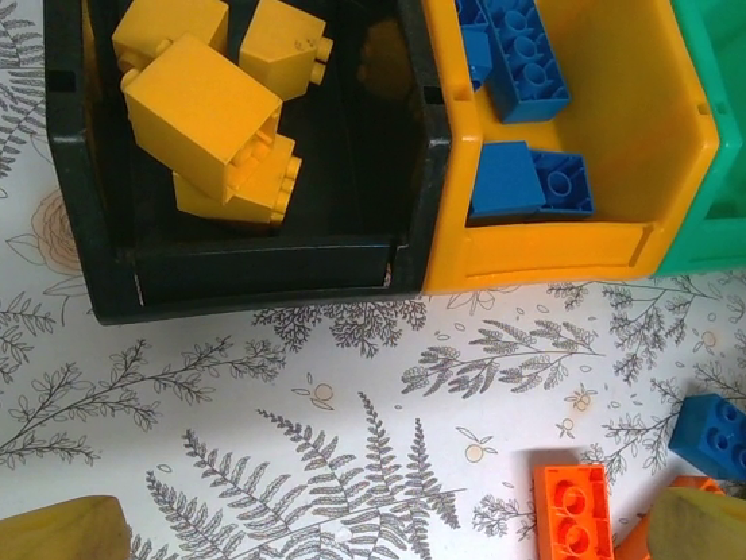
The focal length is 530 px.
> In the image from the wrist camera, what shift lines the gripper up on the black container at (352, 239) in inches? Format: JSON Count right and up as positive.
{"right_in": -0.4, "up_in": 0.6}
> What move in the plane at right angles to the fingers makes the tool tip face the yellow-orange lego at (203, 115) head-on in inches? Format: JSON Count right and up as positive.
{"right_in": -2.3, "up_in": 2.3}
> In which direction and by how much should the end effector translate sideways to align with the blue lego at (715, 437) in inches? Format: JSON Positive means right.
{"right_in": 6.3}
> Tell me the along-axis distance from the gripper's tips to the blue lego at (715, 437). In inches, please. Format: JSON
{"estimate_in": 5.2}
